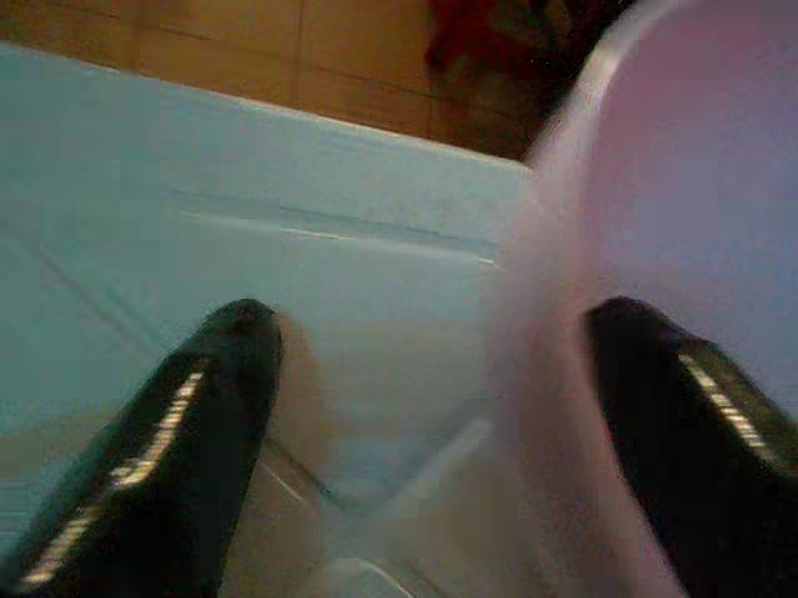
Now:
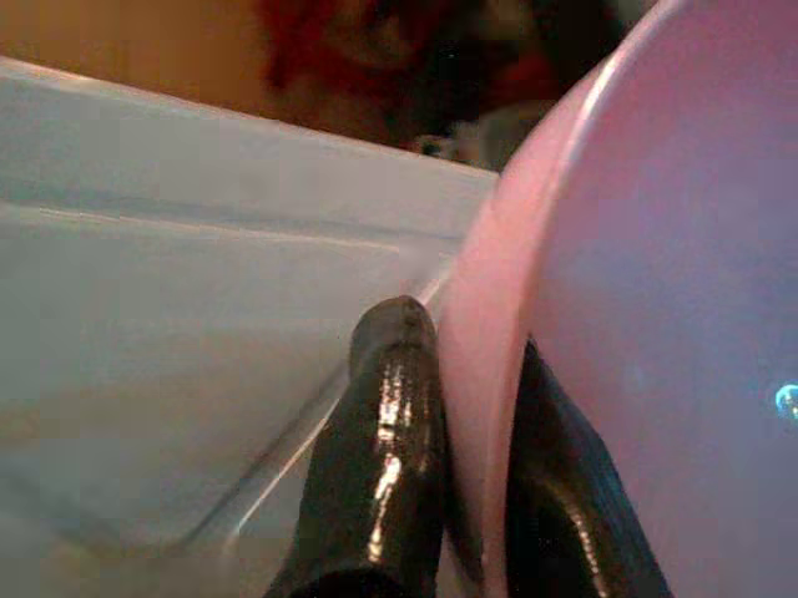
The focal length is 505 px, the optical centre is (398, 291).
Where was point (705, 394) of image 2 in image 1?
out of view
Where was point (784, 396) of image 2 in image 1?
out of view
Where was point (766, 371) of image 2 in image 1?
out of view
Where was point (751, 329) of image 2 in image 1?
out of view
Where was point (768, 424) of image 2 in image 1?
out of view
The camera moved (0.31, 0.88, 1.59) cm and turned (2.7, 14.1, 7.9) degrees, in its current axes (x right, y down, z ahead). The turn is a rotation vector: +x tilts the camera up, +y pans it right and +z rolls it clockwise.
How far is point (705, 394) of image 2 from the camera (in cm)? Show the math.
Match in image 1: out of view, so can't triangulate
Depth ≈ 13.4 cm
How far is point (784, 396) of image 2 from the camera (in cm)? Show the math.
Match in image 1: out of view, so can't triangulate
Depth ≈ 13.7 cm
